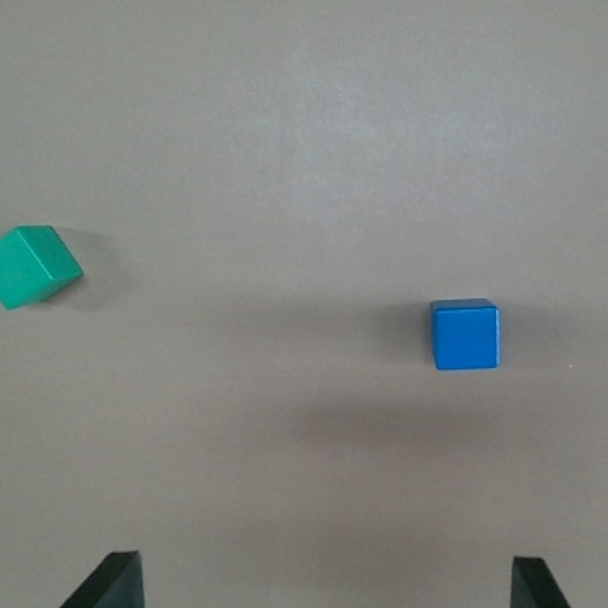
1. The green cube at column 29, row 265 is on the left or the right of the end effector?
Left
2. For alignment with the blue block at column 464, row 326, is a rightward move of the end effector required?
Yep
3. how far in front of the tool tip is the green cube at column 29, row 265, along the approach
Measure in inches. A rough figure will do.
Approximately 13 in
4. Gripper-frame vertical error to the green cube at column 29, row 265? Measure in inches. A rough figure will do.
3 in up
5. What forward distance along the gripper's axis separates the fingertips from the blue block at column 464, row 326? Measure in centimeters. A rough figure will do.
Approximately 33 cm
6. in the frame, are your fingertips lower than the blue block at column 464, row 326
Yep
